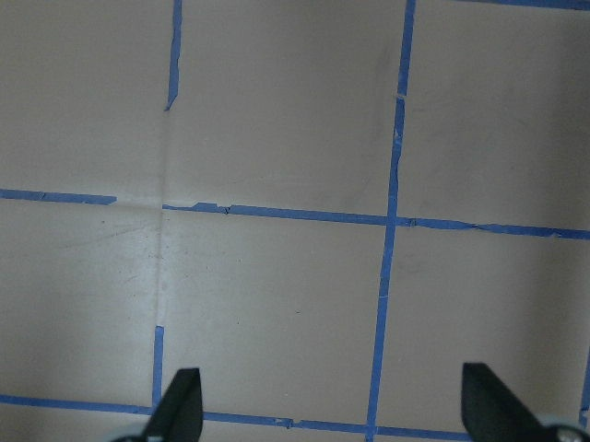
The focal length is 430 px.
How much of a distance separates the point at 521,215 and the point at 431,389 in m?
0.218

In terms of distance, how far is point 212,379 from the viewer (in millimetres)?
489

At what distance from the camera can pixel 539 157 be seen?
18.06 inches

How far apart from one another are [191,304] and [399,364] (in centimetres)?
24.4

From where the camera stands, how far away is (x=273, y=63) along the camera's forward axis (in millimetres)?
457

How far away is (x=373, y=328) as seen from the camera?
1.572ft

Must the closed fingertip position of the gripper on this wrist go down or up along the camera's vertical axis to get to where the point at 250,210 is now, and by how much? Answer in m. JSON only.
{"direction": "up", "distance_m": 0.069}

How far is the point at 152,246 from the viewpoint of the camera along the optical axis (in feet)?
1.566

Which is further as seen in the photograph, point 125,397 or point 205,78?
point 125,397

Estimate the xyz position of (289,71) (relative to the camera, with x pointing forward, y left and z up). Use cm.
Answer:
(45.7, 0.8, 16.0)

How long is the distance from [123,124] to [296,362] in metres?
0.326

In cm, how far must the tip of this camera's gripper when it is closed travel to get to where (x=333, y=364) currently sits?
34.1

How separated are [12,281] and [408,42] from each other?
0.511 metres

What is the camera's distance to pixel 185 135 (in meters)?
0.466

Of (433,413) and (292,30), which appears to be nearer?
(292,30)

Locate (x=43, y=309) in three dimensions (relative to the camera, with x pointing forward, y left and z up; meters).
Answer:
(0.487, 0.288, -0.101)

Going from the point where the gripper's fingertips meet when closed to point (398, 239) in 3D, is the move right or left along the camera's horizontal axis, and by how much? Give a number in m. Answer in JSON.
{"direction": "right", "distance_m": 0.100}

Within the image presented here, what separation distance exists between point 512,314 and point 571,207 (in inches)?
5.21

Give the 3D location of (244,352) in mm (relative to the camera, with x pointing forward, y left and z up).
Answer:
(485, 59, -149)

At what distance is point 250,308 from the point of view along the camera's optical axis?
1.577 feet

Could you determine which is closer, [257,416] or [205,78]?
[205,78]

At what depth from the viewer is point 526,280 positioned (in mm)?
470

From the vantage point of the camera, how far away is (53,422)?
498 millimetres

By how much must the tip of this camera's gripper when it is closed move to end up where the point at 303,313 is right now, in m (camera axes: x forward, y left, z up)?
(0.320, 0.004, -0.046)

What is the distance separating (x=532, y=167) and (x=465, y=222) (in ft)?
0.302
